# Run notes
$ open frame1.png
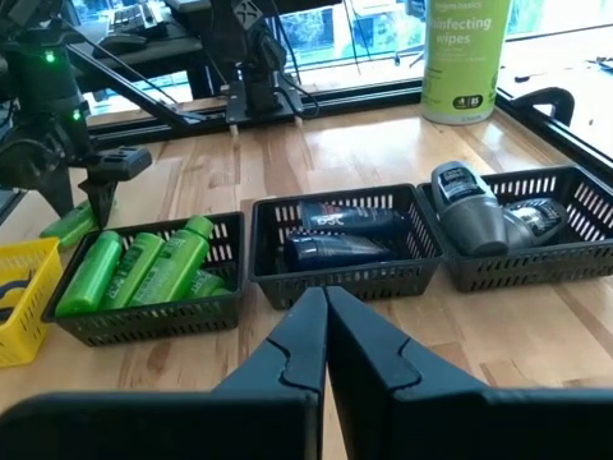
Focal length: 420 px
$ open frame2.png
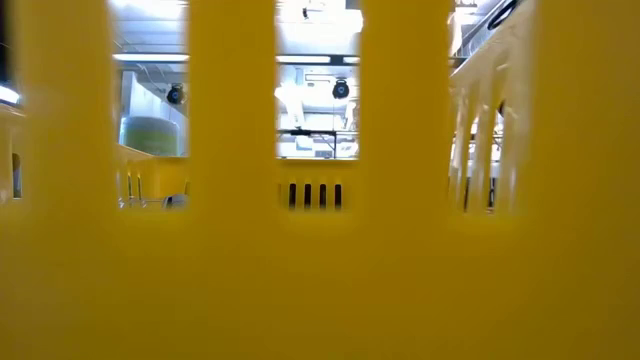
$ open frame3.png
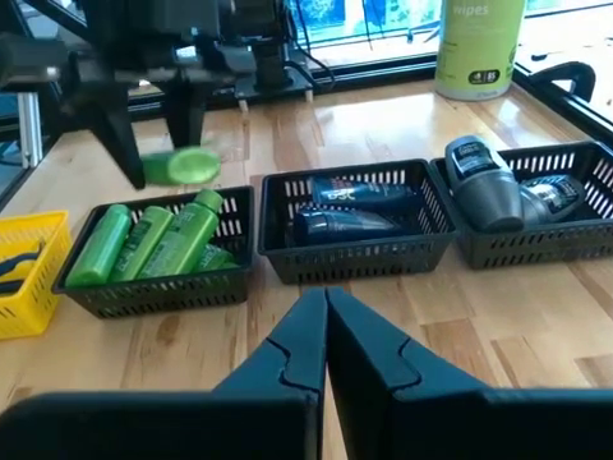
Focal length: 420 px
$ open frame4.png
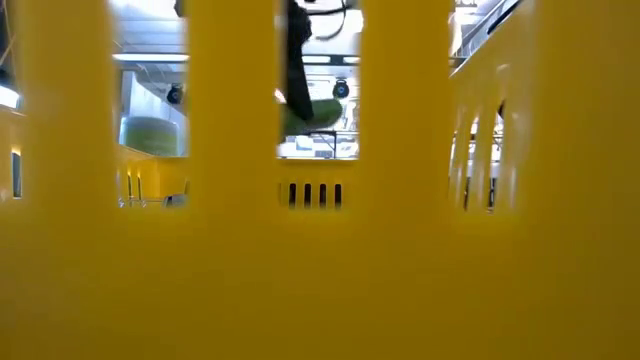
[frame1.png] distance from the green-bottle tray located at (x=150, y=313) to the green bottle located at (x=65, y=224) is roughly twenty-two centimetres
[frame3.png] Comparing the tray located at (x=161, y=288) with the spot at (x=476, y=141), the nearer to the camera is the tray located at (x=161, y=288).
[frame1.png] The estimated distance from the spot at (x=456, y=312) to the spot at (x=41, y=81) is forty-three centimetres.
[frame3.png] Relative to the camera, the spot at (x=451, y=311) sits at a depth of thirty-two centimetres.
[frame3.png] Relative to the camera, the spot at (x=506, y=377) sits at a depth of twenty-seven centimetres.
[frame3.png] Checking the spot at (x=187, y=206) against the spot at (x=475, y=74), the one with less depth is the spot at (x=187, y=206).
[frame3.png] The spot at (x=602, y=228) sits thirty-one centimetres from the camera.
